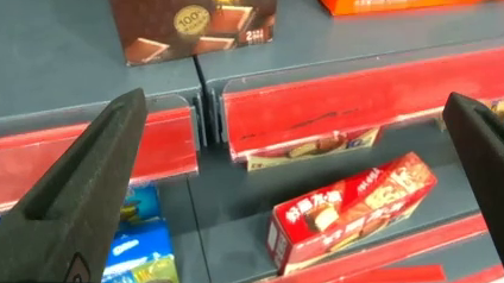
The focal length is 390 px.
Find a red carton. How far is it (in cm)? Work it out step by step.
Position in the image: (339, 214)
Edges: (268, 247), (430, 169)
Size in pixels = sqrt((430 - 268)^2 + (247 - 169)^2) = 180 px
Real size ≈ 24.4 cm
Distance = focal length * real size / size in pixels = 390 * 24.4 / 180 = 52.9 cm
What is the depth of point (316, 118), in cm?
23.8
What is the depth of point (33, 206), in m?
0.077
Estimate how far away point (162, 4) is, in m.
0.197
